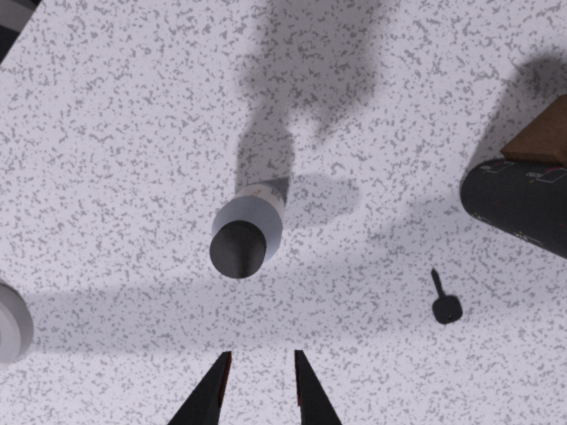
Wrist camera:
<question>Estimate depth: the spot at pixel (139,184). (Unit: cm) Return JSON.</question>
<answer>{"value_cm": 30.3}</answer>
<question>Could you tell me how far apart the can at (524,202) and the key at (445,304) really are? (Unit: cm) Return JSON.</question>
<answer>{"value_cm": 13.8}</answer>
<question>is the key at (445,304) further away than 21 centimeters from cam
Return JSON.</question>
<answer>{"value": true}</answer>
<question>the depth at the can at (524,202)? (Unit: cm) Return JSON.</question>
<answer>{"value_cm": 21.2}</answer>
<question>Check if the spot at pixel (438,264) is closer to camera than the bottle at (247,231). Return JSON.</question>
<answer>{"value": false}</answer>
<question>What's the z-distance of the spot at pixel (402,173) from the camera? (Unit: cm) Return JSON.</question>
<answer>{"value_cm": 29.4}</answer>
